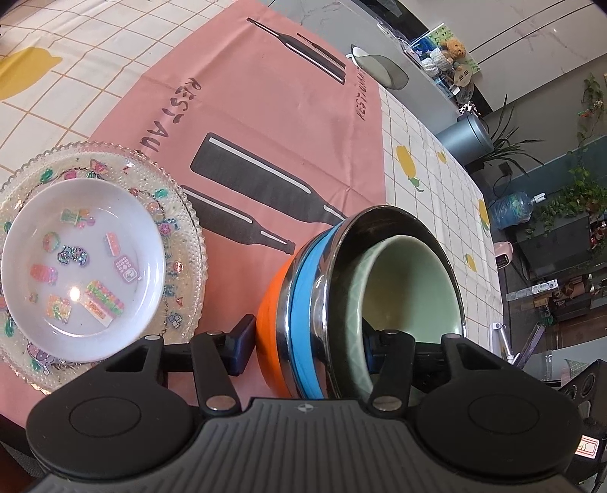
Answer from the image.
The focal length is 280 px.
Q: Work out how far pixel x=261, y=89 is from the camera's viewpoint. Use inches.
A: 10.1 in
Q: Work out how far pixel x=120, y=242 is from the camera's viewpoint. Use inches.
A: 5.2 in
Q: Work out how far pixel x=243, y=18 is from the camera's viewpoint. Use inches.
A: 11.1 in
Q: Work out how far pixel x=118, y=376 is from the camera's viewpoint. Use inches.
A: 2.4 in
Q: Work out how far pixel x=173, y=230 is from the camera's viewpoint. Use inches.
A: 6.1 in
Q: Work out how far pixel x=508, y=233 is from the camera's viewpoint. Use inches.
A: 88.0 in
